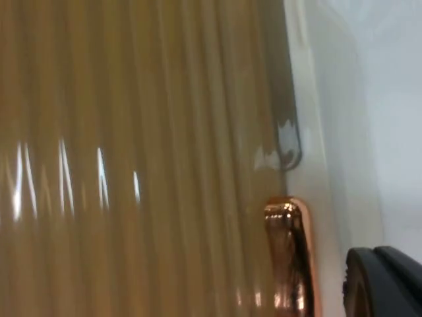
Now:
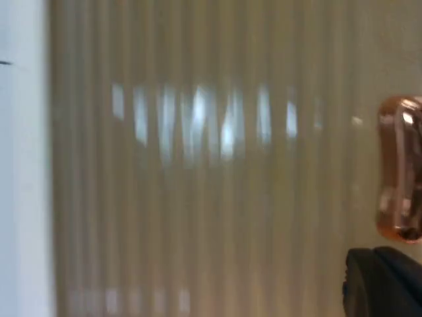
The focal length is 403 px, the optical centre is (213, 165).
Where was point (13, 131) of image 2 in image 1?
out of view
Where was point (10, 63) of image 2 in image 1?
out of view
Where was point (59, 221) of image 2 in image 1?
out of view
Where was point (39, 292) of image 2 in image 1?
out of view
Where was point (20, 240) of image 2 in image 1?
out of view
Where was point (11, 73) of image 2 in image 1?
out of view
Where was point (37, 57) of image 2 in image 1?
out of view
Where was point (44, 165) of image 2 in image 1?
out of view
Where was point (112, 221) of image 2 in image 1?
out of view
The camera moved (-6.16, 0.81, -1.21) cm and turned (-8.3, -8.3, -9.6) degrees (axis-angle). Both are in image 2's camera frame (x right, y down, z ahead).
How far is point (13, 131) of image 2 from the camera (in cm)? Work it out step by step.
Match in image 1: out of view, so can't triangulate
Depth by eye ≈ 43.6 cm
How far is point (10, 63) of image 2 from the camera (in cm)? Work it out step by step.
Match in image 1: out of view, so can't triangulate
Depth by eye ≈ 41.4 cm
